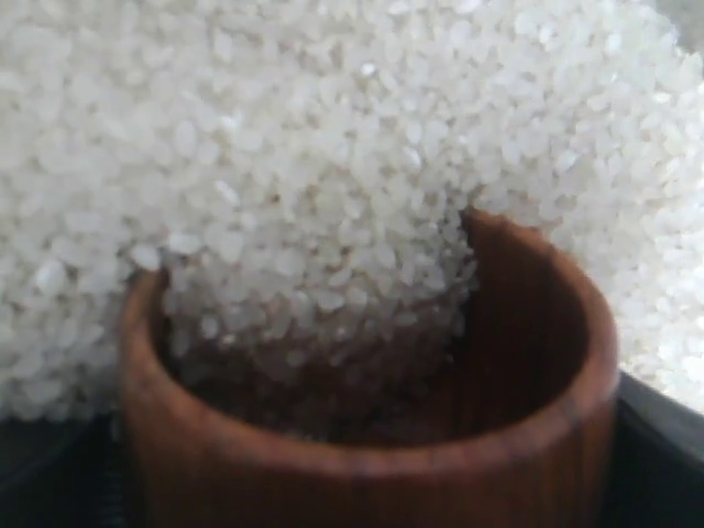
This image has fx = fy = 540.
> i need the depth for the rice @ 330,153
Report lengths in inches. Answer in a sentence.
From the lens, the rice @ 330,153 is about 3.6 in away.
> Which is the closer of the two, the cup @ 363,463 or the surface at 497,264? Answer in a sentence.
Between the cup @ 363,463 and the surface at 497,264, the one closer to the camera is the cup @ 363,463.
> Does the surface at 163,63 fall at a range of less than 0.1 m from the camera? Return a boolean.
True
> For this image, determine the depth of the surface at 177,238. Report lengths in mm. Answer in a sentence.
The camera is separated from the surface at 177,238 by 84 mm.
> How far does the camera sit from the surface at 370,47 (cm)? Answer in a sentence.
The distance from the camera to the surface at 370,47 is 9.1 cm.
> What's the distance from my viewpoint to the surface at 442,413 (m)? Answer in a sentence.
The distance between the lens and the surface at 442,413 is 0.111 m.
